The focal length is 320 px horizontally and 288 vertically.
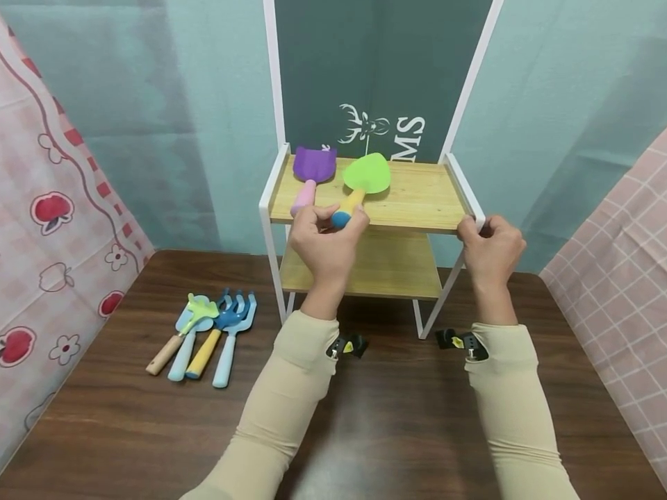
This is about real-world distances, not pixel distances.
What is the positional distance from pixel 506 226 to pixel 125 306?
73.8 cm

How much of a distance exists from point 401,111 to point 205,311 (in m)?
0.570

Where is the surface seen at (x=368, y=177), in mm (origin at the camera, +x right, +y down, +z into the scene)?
(52, -120, 473)

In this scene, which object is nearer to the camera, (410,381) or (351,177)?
(351,177)

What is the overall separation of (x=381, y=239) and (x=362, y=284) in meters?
0.134

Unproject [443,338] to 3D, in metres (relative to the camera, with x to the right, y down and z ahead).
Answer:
(0.149, 0.134, 0.432)

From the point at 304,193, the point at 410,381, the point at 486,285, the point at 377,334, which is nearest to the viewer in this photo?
the point at 486,285

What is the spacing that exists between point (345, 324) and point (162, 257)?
0.498 metres

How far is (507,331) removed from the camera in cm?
37.2

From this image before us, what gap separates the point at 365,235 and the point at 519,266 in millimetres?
490

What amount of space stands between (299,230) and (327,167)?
0.210 metres

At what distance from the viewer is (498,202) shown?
0.680 metres

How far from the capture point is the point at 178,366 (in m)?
0.571

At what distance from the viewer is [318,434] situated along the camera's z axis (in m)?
0.531

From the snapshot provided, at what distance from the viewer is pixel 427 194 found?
0.496 meters

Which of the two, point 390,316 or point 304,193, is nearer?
point 304,193

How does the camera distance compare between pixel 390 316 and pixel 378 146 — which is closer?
pixel 378 146

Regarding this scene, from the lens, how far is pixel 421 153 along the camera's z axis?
615 millimetres

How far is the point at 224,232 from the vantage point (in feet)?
2.577

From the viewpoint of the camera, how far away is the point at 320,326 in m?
0.351

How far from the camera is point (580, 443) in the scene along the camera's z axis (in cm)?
53.1

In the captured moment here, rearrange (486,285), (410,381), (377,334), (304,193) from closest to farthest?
(486,285)
(304,193)
(410,381)
(377,334)

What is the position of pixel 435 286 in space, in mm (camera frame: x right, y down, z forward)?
(184, 73, 575)
